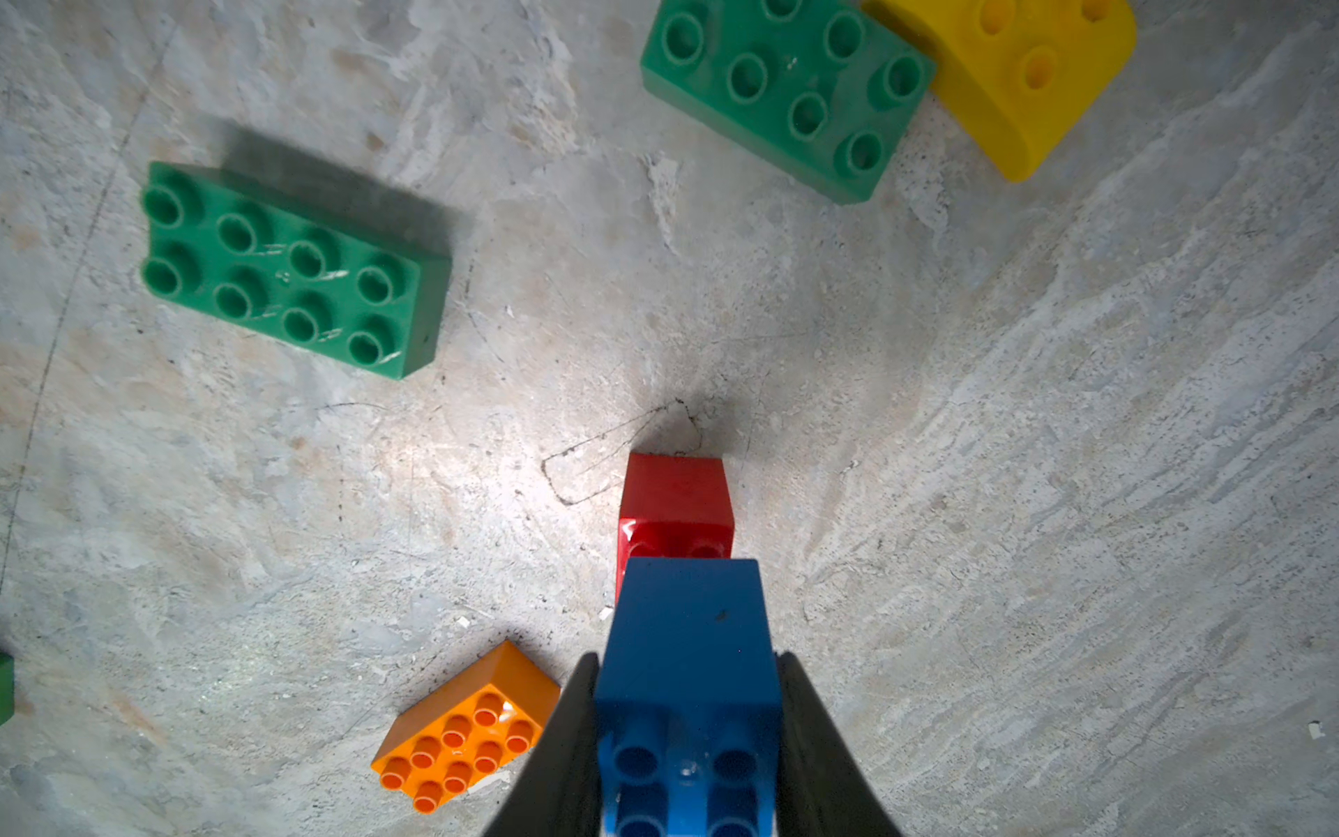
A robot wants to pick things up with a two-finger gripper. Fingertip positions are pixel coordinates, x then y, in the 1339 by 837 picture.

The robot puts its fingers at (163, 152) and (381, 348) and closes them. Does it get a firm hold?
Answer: No

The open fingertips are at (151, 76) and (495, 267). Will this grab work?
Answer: No

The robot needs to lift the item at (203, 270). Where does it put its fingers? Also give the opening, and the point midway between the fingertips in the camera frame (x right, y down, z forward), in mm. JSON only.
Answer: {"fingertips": [[311, 368], [334, 167]], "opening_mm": 55, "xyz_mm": [-102, -37, 134]}

